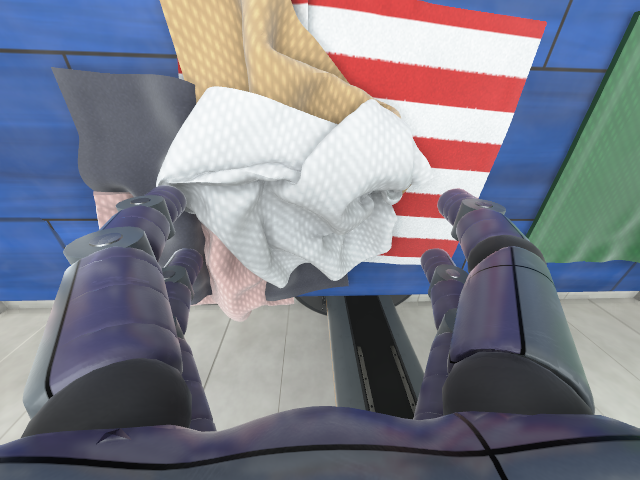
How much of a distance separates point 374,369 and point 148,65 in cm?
67.1

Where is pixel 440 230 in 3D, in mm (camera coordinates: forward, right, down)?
(247, 130, -10)

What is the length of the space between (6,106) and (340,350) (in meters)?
0.68

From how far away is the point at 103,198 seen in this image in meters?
0.19

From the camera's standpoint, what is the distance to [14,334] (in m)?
1.09

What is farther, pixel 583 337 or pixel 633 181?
pixel 583 337

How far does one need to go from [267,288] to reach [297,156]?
0.15 m

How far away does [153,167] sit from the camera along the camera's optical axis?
0.645 feet

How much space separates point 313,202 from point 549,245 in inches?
11.38

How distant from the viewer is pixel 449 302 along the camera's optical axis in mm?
118

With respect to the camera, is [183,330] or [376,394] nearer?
[183,330]

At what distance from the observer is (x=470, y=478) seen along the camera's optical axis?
2.5 centimetres

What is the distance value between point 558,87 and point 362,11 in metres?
0.17

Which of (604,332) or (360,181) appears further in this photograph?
(604,332)

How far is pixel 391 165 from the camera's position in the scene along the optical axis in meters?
0.15

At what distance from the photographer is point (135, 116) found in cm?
18.0

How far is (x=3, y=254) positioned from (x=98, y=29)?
254 mm

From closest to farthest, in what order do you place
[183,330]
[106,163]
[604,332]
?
[183,330], [106,163], [604,332]

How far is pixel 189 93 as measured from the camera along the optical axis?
164 millimetres

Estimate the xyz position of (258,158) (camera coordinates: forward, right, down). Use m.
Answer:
(0.153, -0.041, -0.055)

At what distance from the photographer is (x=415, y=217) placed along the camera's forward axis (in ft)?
0.78

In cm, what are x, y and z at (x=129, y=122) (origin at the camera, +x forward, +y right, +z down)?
(18.2, -15.2, -9.4)

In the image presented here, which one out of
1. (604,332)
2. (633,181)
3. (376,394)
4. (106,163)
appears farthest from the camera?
(604,332)
